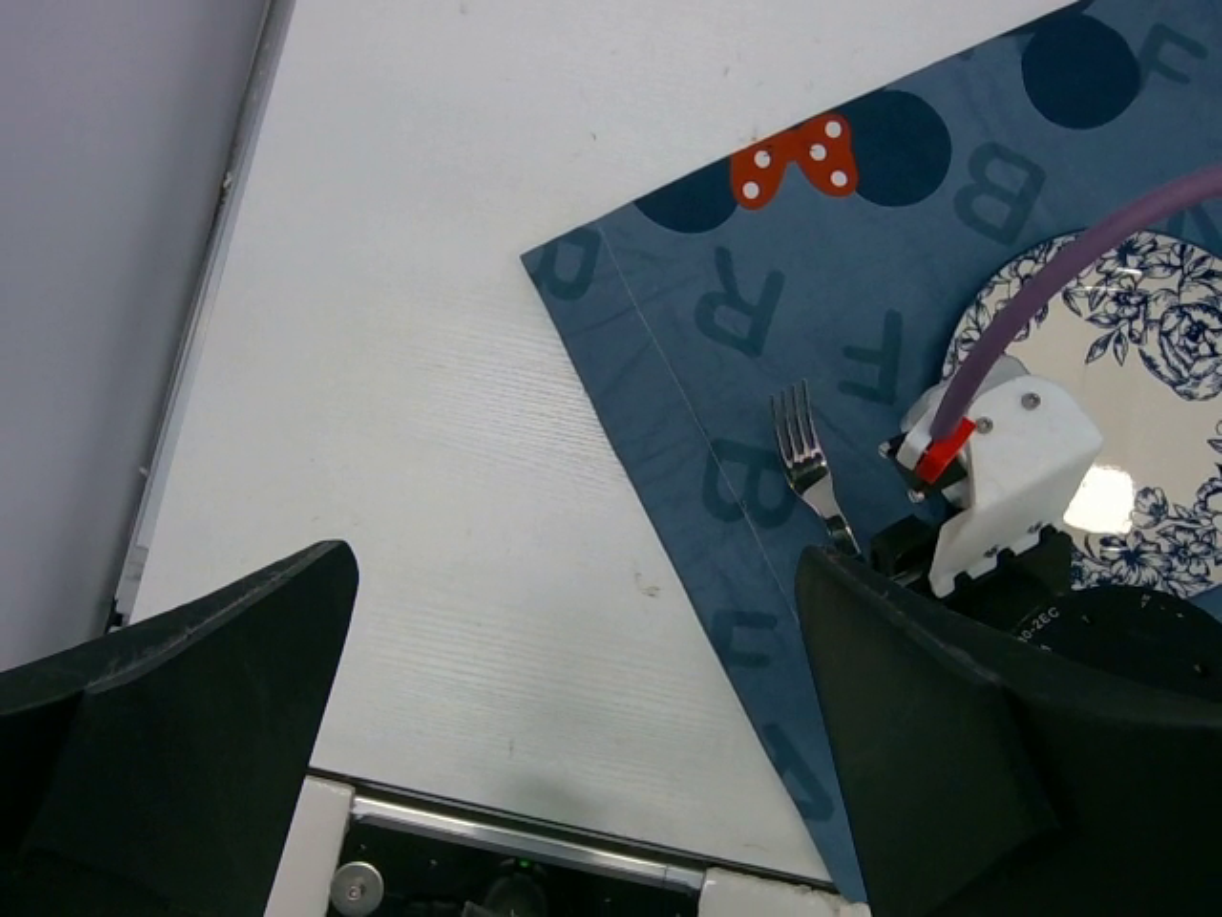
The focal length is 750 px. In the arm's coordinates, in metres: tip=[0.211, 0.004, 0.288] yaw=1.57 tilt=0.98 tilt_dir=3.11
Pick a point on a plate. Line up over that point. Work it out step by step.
Plate: at (1131, 335)
Spot straight below the gripper: (574, 545)
Gap right in the picture ≈ 0.325 m
Gap up in the picture ≈ 0.122 m
Picture right, in the arm's axes = (cos(yaw), sin(yaw)) = (cos(1.57), sin(1.57)) = (0.001, 1.000)
Picture up, in the arm's axes = (-sin(yaw), cos(yaw)) = (-1.000, 0.001)
Move = gap right × picture right + gap up × picture up = 0.325 × (0.001, 1.000) + 0.122 × (-1.000, 0.001) = (-0.122, 0.325) m
Target = tip + move = (0.211, 0.004) + (-0.122, 0.325) = (0.089, 0.329) m
Distance to move = √((-0.122)² + 0.325²) = 0.347 m
Lined up before the move (within 0.02 m)? 0.347 ≥ 0.02, so no
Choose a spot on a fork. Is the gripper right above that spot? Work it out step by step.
Fork: at (804, 459)
Spot straight below the gripper: (574, 545)
Gap right in the picture ≈ 0.129 m
Gap up in the picture ≈ 0.048 m
Picture right, in the arm's axes = (cos(yaw), sin(yaw)) = (cos(1.57), sin(1.57)) = (0.001, 1.000)
Picture up, in the arm's axes = (-sin(yaw), cos(yaw)) = (-1.000, 0.001)
Move = gap right × picture right + gap up × picture up = 0.129 × (0.001, 1.000) + 0.048 × (-1.000, 0.001) = (-0.048, 0.129) m
Target = tip + move = (0.211, 0.004) + (-0.048, 0.129) = (0.163, 0.133) m
Distance to move = √((-0.048)² + 0.129²) = 0.138 m
Lined up (within 0.02 m)? 0.138 ≥ 0.02, so no
